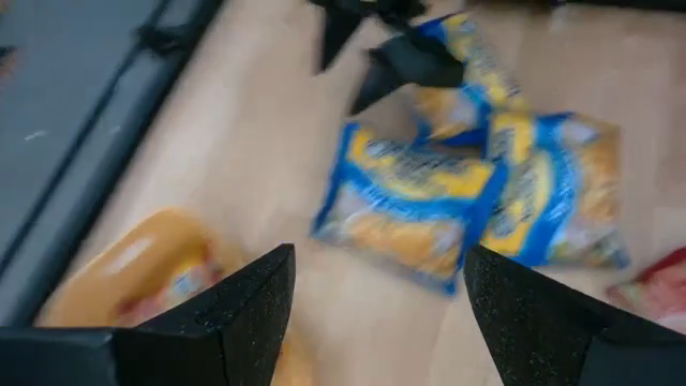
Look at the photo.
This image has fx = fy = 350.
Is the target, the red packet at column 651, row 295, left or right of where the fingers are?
Pretty sure it's right.
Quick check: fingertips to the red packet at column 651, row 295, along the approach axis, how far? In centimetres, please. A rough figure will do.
Around 12 cm forward.
